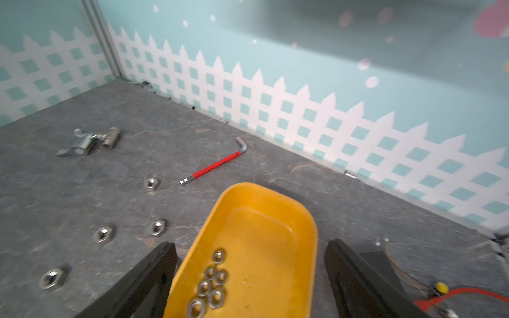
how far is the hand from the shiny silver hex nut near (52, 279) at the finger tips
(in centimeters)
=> 35.2 cm
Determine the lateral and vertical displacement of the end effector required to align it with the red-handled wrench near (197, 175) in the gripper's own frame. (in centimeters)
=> 12.2 cm to the left, then 12.4 cm down
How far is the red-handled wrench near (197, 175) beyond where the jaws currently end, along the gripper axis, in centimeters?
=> 27.3 cm
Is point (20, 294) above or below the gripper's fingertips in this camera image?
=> below
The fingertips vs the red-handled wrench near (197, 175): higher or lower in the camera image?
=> lower
